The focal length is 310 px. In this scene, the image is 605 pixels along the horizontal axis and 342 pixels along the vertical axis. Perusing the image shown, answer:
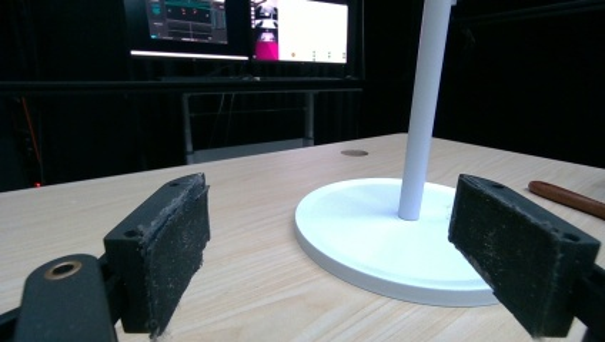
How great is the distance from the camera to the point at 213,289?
198mm

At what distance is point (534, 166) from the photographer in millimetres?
490

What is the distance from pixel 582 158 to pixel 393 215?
86.9 centimetres

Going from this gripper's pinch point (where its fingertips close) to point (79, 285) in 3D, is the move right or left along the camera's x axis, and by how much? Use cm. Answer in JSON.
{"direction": "left", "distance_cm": 5.0}

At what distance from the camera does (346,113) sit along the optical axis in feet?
5.521

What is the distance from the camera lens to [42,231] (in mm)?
268

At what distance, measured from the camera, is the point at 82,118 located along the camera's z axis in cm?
112.7

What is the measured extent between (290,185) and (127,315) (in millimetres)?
322

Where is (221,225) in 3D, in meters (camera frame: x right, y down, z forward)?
(-0.074, 0.052, 0.287)

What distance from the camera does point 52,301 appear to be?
0.051 m

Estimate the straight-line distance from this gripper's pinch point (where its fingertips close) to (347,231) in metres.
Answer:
0.155

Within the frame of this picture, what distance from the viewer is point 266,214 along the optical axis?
12.20 inches

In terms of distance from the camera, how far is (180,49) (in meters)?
0.850

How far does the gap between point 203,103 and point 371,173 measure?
1.096m

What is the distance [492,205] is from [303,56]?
3.752 ft

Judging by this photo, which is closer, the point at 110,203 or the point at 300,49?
the point at 110,203

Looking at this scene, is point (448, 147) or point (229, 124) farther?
point (229, 124)

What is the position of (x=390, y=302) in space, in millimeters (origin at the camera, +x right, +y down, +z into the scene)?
(55, 82, 189)

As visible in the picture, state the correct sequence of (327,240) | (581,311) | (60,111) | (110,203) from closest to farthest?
(581,311)
(327,240)
(110,203)
(60,111)

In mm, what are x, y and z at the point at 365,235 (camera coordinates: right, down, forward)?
(53, 53, 251)

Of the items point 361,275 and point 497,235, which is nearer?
point 497,235

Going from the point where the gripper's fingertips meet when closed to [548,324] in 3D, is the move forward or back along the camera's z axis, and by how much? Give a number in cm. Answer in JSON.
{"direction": "back", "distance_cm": 4.5}

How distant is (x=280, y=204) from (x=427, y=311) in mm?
186

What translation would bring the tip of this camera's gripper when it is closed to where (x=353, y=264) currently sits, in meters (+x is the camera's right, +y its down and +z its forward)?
(0.024, 0.056, 0.095)

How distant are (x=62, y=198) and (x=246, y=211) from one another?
20.9cm

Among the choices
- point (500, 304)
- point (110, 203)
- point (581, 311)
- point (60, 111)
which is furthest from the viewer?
point (60, 111)

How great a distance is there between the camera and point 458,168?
467 mm
